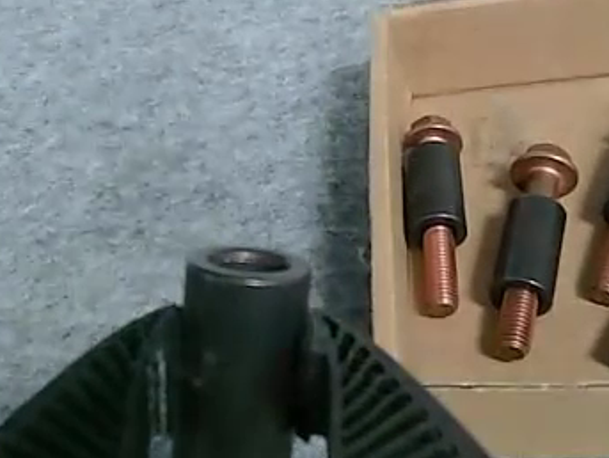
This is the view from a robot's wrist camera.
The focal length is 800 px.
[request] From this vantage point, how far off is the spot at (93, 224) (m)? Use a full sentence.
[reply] The distance from the camera to the spot at (93, 224) comes out to 0.293 m.
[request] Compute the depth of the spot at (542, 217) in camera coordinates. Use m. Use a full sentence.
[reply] By my estimate, the spot at (542, 217) is 0.238 m from the camera.
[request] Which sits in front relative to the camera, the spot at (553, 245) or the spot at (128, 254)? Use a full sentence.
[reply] Of the spot at (553, 245) and the spot at (128, 254), the shallower in depth is the spot at (553, 245).
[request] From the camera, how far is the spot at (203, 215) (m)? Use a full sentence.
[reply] The estimated depth of the spot at (203, 215) from the camera is 0.287 m.
